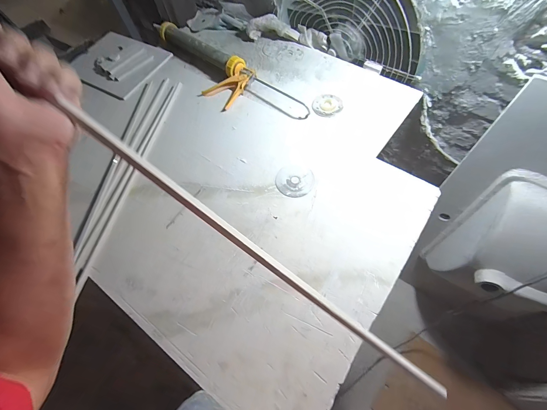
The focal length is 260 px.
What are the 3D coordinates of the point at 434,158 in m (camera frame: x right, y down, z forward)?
(0.592, -0.170, 0.949)

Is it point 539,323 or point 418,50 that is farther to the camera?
point 539,323

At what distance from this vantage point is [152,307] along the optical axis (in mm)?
541

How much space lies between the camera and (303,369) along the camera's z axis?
0.481 m

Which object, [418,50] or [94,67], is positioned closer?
[418,50]

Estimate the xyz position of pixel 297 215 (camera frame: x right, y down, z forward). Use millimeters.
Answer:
(56, 26, 606)

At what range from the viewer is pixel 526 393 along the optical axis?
1.041 metres

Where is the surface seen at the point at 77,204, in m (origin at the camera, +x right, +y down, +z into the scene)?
(-0.496, 0.000, 0.654)

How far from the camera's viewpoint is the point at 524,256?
719 millimetres

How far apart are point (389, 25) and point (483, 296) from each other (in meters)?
0.871

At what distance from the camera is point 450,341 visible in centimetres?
121.1

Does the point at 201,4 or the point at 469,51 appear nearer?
the point at 469,51

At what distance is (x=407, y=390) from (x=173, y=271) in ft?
4.003

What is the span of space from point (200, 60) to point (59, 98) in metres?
0.727

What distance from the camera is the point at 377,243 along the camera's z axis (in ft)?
1.896

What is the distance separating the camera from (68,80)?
0.239 m

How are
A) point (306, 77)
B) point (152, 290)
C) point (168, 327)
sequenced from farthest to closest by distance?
point (306, 77) > point (152, 290) > point (168, 327)

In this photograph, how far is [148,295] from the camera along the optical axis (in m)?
0.559

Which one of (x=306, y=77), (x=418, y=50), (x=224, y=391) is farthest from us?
(x=306, y=77)

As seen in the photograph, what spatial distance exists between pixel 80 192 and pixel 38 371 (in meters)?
0.515

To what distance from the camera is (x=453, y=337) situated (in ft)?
3.944

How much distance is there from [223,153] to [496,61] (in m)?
0.709

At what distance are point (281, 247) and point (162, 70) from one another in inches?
28.21
